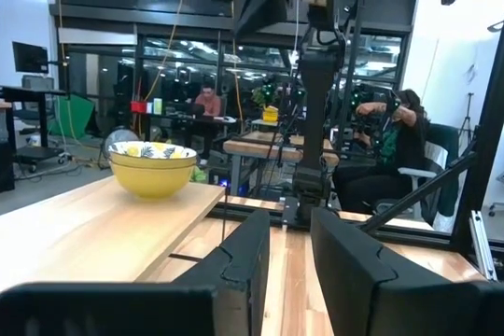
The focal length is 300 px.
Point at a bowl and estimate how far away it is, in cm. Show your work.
Position in the image: (154, 183)
Endpoints: (117, 179), (188, 182)
Apparent span = √((188 − 117)² + (182 − 179)²) = 71 px
Physical span ≈ 9.2 cm
Depth = focal length × physical span ÷ apparent span = 300 × 9.2 ÷ 71 = 38.9 cm
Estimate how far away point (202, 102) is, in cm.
393.5
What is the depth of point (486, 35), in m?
3.764
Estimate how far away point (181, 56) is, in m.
4.020
